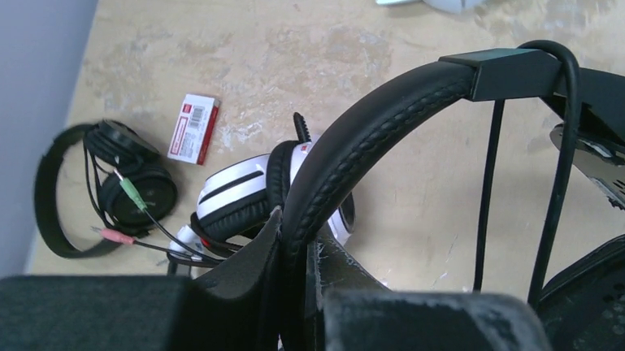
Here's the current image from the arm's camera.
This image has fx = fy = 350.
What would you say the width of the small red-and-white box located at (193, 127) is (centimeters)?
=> 4 cm.
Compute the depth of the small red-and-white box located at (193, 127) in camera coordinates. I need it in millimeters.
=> 381 mm.
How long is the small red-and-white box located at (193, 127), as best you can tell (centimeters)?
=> 8 cm.
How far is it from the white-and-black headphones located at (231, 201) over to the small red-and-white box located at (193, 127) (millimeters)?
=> 149 mm.
